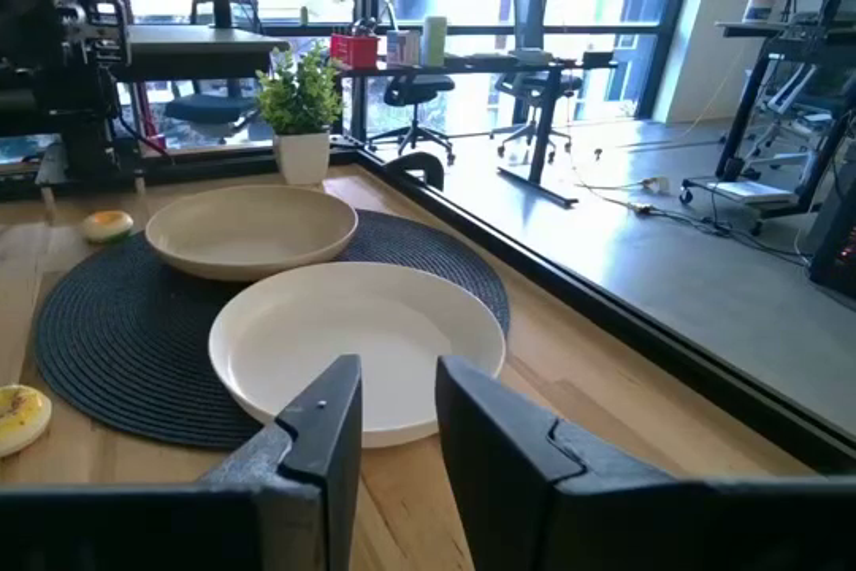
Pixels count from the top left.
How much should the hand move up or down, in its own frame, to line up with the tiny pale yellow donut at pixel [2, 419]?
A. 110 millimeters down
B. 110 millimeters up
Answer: A
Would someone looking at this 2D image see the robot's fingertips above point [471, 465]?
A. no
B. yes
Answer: B
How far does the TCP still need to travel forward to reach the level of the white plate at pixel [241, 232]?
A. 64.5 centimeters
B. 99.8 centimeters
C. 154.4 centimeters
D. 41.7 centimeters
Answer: D
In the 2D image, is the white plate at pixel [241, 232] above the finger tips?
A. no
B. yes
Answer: B
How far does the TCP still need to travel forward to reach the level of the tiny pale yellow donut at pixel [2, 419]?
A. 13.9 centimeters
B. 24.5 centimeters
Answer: A
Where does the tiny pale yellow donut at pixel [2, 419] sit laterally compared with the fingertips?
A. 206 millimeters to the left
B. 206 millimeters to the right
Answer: A
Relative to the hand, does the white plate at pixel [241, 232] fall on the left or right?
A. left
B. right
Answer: A
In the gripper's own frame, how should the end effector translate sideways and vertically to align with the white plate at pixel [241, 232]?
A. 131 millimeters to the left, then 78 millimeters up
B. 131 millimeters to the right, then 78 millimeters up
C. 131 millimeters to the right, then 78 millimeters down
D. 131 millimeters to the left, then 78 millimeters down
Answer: D
